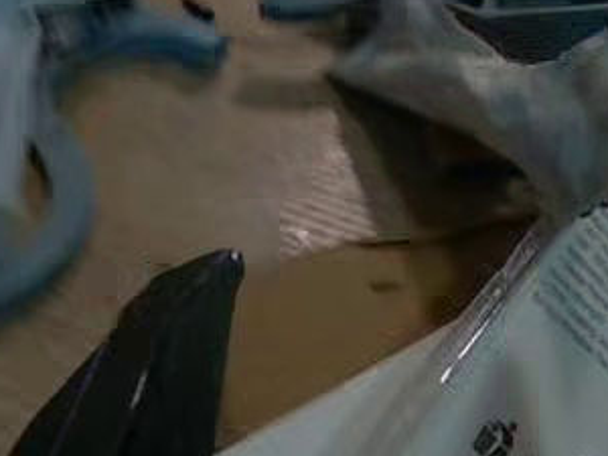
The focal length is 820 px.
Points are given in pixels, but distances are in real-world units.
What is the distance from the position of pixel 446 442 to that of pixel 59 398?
0.088m

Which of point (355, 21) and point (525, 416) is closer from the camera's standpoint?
point (525, 416)

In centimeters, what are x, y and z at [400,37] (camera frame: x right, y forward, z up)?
(2.8, 23.2, 5.4)

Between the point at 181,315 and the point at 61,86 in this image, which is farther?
the point at 61,86

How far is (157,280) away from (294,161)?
5.63 inches

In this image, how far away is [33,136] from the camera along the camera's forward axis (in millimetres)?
212

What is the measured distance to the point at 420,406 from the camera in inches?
6.04

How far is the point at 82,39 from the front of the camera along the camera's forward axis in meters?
0.239

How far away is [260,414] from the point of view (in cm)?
19.3

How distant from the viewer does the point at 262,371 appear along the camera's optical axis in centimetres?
19.8

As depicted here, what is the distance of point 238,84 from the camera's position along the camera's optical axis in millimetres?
255

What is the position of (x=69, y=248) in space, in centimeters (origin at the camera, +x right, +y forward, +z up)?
(-5.4, 20.3, -0.4)

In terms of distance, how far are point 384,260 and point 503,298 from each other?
57mm

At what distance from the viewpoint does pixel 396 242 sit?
222 mm

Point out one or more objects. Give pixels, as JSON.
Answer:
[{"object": "clear blister pack", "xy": [572, 430]}]

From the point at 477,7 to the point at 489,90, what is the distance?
4.01 inches

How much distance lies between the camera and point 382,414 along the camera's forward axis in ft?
0.551

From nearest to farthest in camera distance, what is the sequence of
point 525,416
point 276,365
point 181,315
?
point 181,315 → point 525,416 → point 276,365
